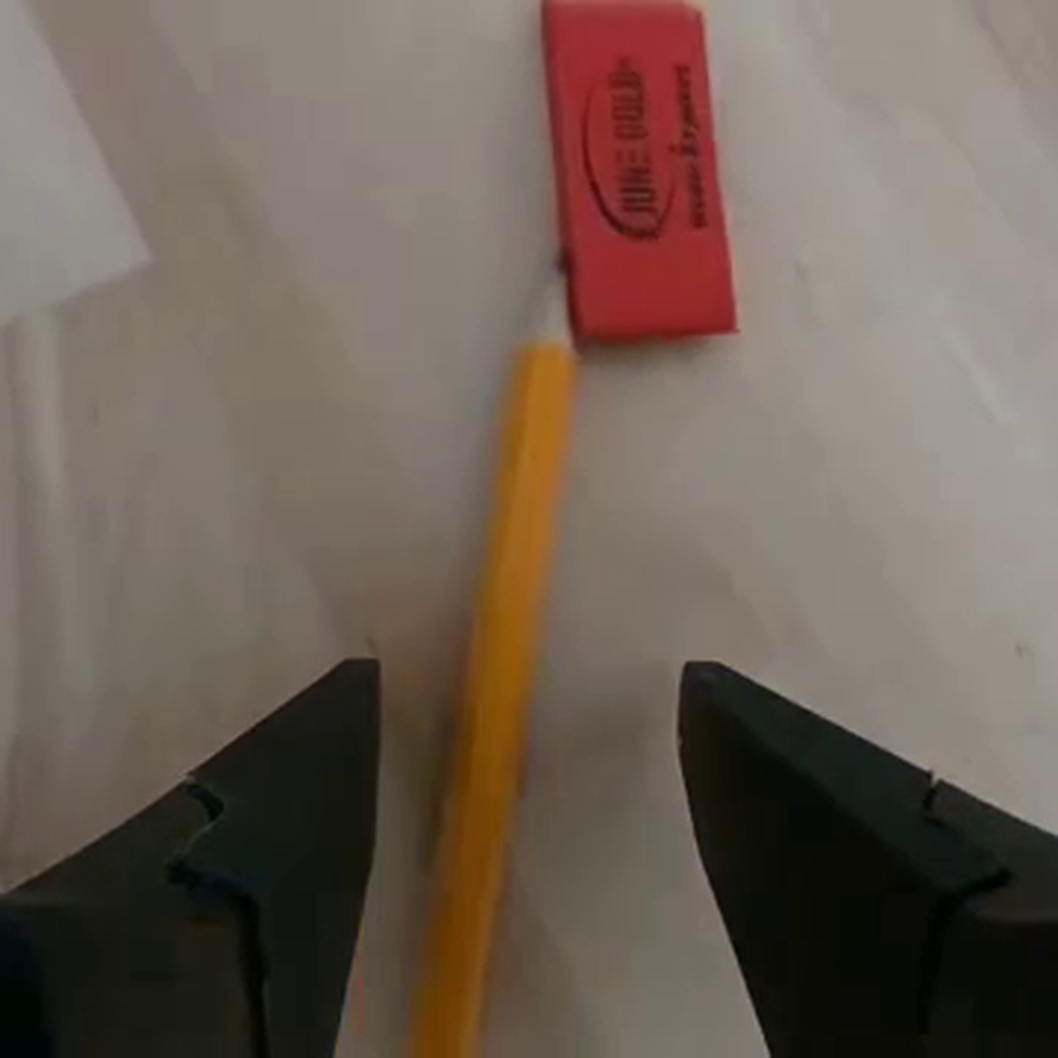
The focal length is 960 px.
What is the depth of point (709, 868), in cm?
9.8
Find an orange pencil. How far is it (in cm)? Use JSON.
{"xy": [518, 504], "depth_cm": 10.8}
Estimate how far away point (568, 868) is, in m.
0.103
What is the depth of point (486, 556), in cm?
10.8
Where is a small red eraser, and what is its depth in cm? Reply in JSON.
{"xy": [636, 163], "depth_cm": 11.5}
